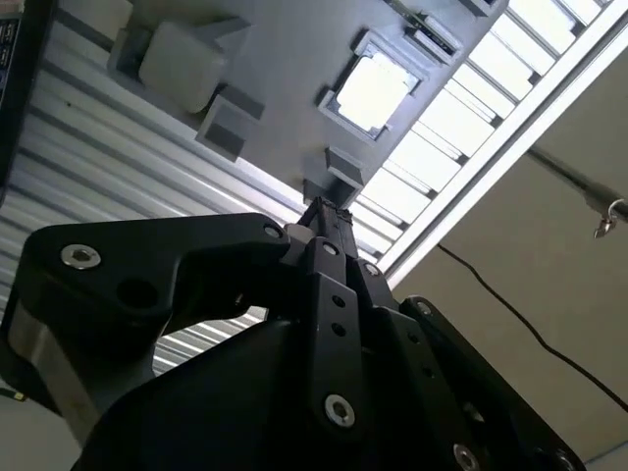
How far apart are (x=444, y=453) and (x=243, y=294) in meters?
0.07

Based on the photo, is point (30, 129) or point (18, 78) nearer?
point (18, 78)

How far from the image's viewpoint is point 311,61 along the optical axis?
28.6cm

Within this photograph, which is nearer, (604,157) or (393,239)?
(393,239)

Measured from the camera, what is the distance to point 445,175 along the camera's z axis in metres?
0.34

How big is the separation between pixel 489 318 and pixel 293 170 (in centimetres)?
144.3

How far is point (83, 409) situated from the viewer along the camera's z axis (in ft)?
0.21

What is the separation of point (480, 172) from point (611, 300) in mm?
1534

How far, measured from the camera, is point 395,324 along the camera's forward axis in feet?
0.31

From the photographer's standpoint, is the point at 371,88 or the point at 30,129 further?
the point at 30,129

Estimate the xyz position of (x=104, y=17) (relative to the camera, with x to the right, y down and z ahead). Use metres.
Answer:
(-0.150, -0.156, 0.275)

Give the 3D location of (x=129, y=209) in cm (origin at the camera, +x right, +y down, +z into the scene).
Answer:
(-17.0, -2.3, 35.6)

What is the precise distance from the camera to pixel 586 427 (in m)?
1.98

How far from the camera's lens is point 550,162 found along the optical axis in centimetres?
57.3

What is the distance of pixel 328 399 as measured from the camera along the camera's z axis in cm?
6.4

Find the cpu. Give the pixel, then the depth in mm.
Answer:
(373, 90), 283 mm

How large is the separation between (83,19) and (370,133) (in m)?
0.23

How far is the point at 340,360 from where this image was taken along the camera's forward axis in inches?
2.93
